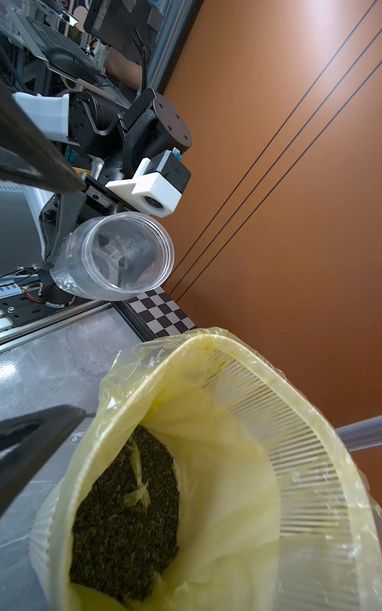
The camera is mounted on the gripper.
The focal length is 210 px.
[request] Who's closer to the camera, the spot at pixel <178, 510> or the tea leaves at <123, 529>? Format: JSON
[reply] {"value": "tea leaves at <123, 529>"}
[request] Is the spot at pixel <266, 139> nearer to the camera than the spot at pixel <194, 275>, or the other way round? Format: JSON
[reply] {"value": "spot at pixel <266, 139>"}
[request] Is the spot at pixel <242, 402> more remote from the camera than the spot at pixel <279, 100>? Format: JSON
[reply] {"value": false}
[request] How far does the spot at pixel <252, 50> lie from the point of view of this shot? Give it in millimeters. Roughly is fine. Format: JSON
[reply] {"value_mm": 454}
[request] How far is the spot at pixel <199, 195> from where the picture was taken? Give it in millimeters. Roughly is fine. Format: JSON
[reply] {"value_mm": 604}
